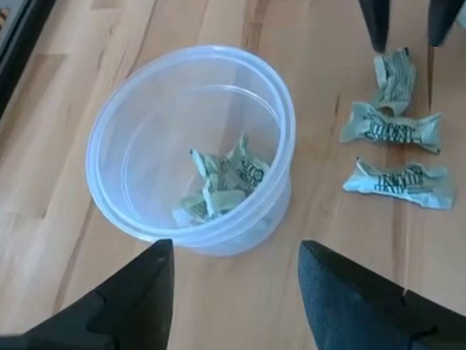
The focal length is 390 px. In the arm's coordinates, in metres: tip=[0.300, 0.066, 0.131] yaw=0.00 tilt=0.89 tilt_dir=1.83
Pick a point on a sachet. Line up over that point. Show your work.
Sachet: at (395, 77)
Where the gripper would land: (289, 328)
Gap right in the picture ~ 0.084 m
Gap up in the picture ~ 0.141 m
Picture right, in the arm's axes = (cos(yaw), sin(yaw)) = (cos(0.00), sin(0.00)) = (1.000, 0.000)
Picture up, in the arm's axes = (-sin(yaw), cos(yaw)) = (0.000, 1.000)
Move = gap right * picture right + gap up * picture up = 0.084 * (1.000, 0.000) + 0.141 * (0.000, 1.000) = (0.084, 0.141) m
Goal = tip + move = (0.300, 0.066) + (0.084, 0.141) = (0.384, 0.207) m
Length of the move = sqrt(0.084**2 + 0.141**2) = 0.164 m
Lined up already (within 0.02 m)? 0.164 >= 0.02, so no
